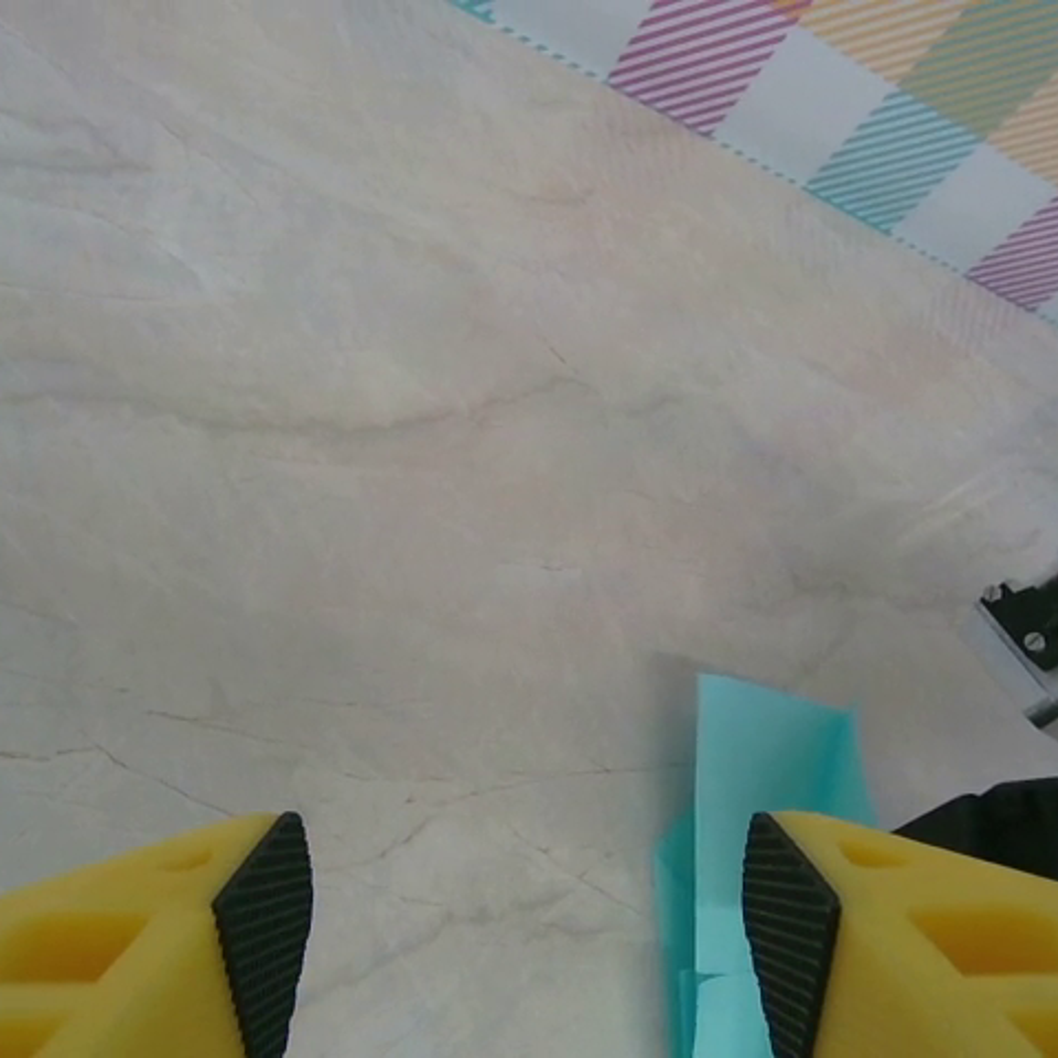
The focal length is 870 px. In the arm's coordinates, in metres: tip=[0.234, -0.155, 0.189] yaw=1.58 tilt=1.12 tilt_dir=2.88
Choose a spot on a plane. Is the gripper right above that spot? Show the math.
Plane: pixel (770, 759)
Where the gripper would land: (189, 1006)
Error right in the picture: about 0.193 m
Error up in the picture: about 0.090 m
Picture right, in the arm's axes = (cos(yaw), sin(yaw)) = (cos(1.58), sin(1.58)) = (-0.009, 1.000)
Picture up, in the arm's axes = (-sin(yaw), cos(yaw)) = (-1.000, -0.009)
Move = error right * picture right + error up * picture up = 0.193 * (-0.009, 1.000) + 0.090 * (-1.000, -0.009) = (-0.092, 0.192) m
New position = tip + move = (0.234, -0.155) + (-0.092, 0.192) = (0.142, 0.037) m
Distance to move = sqrt((-0.092)^2 + 0.192^2) = 0.213 m
Lined up (within 0.02 m)? 0.213 >= 0.02, so no
